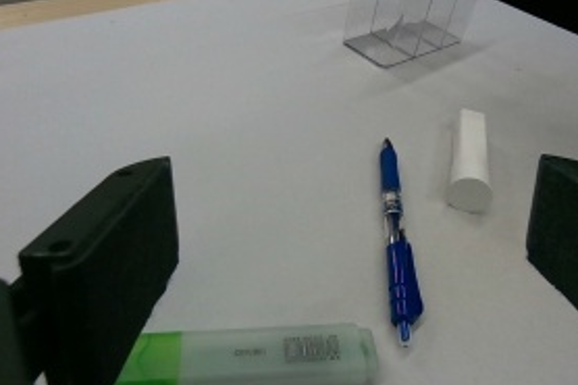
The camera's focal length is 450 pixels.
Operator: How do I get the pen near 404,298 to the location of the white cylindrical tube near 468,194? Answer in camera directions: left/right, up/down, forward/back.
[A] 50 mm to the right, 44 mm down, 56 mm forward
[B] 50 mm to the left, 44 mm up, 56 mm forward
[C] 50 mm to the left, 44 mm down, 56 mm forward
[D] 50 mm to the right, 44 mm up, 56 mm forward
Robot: D
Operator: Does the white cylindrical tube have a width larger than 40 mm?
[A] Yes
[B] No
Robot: B
